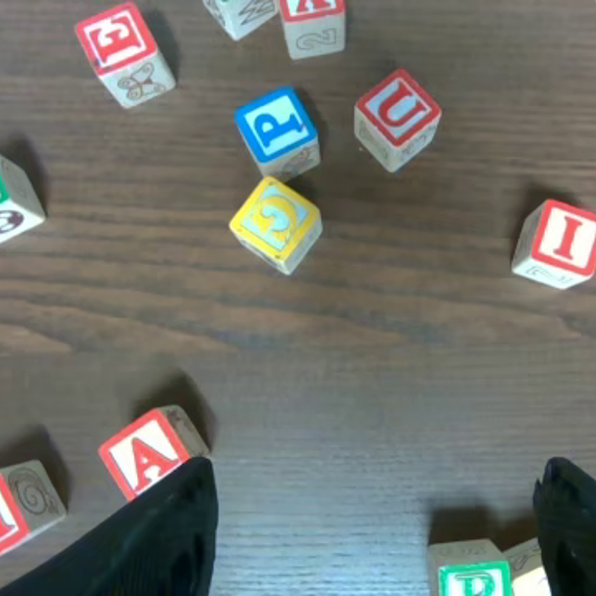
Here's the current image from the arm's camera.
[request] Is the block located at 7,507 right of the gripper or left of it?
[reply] left
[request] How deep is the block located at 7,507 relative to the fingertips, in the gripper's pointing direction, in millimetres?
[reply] 85 millimetres
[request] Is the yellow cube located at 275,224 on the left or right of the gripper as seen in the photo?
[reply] left
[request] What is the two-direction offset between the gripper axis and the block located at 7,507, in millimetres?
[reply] left by 148 millimetres, down by 99 millimetres
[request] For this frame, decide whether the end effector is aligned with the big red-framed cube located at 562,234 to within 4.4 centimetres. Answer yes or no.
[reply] no
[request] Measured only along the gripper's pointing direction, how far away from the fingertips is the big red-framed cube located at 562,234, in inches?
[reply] 6 inches
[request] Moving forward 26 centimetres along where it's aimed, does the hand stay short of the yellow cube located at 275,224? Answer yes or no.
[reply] no
